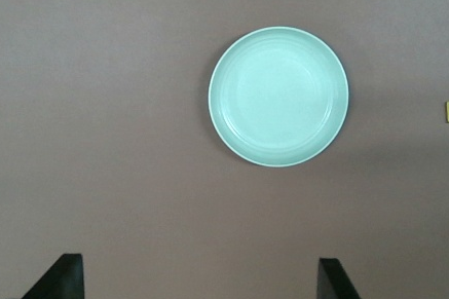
Q1. the green plate, width
1. 9 cm
2. 4 cm
3. 2 cm
4. 20 cm
A1. 4.

Q2. What's the depth of the green plate in this frame?
1. 58 cm
2. 15 cm
3. 117 cm
4. 29 cm
A2. 1.

